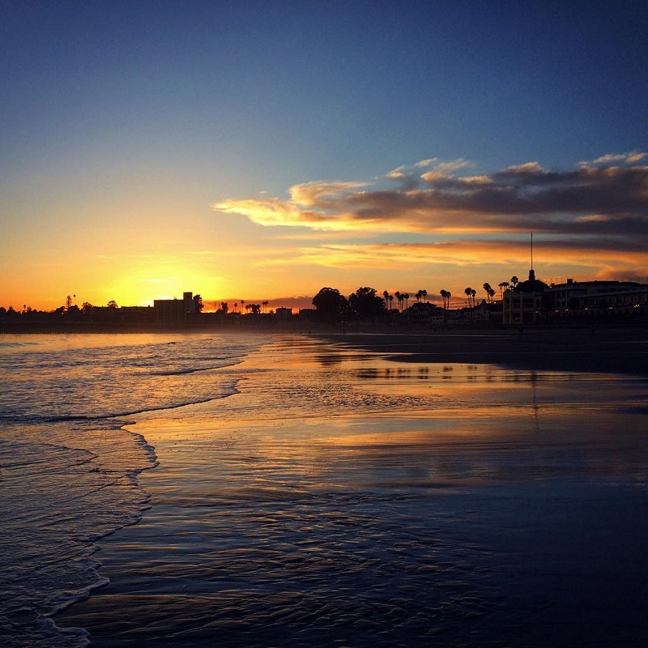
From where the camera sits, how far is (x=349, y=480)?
357 inches

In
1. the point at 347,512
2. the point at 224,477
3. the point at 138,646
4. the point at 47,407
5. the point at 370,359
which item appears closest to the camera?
the point at 138,646

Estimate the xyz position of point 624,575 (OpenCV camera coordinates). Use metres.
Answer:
(2.37, 1.98, 5.36)

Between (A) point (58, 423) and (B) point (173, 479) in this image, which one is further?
(A) point (58, 423)

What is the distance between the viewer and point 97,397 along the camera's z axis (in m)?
21.5

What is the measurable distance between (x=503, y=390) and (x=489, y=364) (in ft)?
49.4

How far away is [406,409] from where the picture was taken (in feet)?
56.0

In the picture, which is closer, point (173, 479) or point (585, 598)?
point (585, 598)

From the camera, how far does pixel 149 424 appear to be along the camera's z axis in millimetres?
15352

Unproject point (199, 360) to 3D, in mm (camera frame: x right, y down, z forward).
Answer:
(-8757, 2596, 47875)

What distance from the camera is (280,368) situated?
3544cm

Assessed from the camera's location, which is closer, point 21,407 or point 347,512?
point 347,512

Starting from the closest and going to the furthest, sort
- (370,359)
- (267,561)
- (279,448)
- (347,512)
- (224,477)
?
(267,561), (347,512), (224,477), (279,448), (370,359)

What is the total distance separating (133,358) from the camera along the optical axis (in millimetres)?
52812

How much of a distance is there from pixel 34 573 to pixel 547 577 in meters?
4.25

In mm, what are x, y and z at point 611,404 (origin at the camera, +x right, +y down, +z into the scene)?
(7373, 2069, 17453)

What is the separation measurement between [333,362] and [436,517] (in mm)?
33292

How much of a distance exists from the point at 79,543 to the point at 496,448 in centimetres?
709

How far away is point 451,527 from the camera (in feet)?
22.3

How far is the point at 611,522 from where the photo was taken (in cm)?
682

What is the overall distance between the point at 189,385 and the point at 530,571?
22004 mm

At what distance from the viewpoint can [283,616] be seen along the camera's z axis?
477cm

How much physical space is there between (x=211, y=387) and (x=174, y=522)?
17.9 meters
